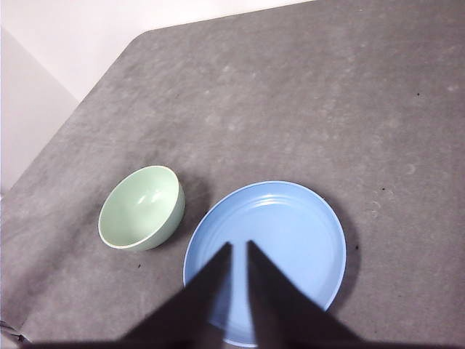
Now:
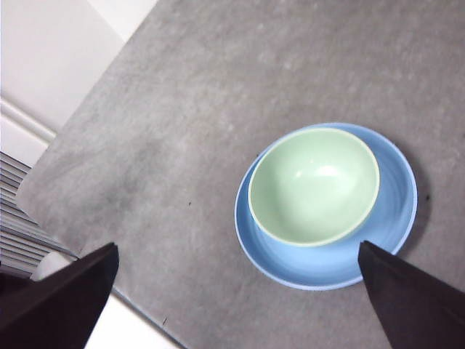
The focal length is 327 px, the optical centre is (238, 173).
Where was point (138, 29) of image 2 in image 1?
[91, 93]
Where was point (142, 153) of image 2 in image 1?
[91, 216]
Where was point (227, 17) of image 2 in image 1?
[176, 83]
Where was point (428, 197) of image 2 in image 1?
[357, 247]
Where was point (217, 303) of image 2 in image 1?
out of view
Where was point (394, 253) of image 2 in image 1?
[330, 303]
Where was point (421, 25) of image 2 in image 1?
[342, 93]
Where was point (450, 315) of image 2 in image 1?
on the gripper
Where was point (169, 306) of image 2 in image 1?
out of view
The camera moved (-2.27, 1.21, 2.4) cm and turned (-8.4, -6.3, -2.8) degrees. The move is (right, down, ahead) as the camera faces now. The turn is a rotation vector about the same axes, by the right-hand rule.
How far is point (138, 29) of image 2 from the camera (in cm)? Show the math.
In image 1: (91, 93)
Lens distortion: small
Without the rotation = (91, 93) rotated by (8.4, 6.3, 2.8) degrees = (132, 38)
Parallax in y = 38 - 29 = 9 px, too small to triangulate
Estimated depth ≈ 84.9 cm
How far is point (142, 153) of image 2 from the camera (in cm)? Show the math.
In image 1: (91, 216)
Lens distortion: small
Without the rotation = (91, 216) rotated by (8.4, 6.3, 2.8) degrees = (133, 161)
Parallax in x = 133 - 142 = -9 px, too small to triangulate
Estimated depth ≈ 58.5 cm
